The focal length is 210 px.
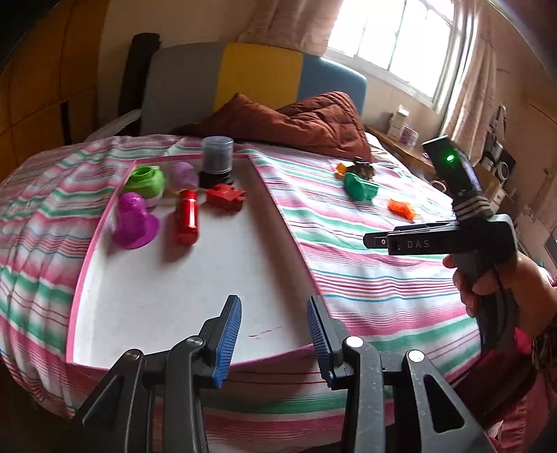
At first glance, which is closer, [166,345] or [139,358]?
[139,358]

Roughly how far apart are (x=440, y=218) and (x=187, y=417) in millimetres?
632

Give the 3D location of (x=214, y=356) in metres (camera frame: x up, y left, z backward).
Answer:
(-0.043, 0.022, -0.070)

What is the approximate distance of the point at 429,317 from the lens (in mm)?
196

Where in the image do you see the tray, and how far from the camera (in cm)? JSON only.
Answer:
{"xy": [194, 278], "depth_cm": 17.7}

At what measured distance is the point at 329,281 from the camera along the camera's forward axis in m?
0.206

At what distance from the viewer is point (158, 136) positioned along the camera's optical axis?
1.392 ft

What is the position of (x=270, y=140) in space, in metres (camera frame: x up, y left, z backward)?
(0.238, 0.008, -0.459)

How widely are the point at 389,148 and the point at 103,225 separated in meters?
1.261

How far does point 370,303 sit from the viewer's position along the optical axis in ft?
0.645

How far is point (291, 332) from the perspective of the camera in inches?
6.20

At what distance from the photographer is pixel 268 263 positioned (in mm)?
205

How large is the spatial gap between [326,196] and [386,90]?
141.0cm

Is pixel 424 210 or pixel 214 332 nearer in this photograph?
pixel 214 332

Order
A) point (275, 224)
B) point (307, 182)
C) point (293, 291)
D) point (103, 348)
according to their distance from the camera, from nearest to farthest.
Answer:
1. point (103, 348)
2. point (293, 291)
3. point (275, 224)
4. point (307, 182)

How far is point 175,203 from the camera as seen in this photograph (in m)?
0.246

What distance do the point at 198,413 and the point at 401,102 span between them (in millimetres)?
1804

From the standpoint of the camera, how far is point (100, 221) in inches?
6.34
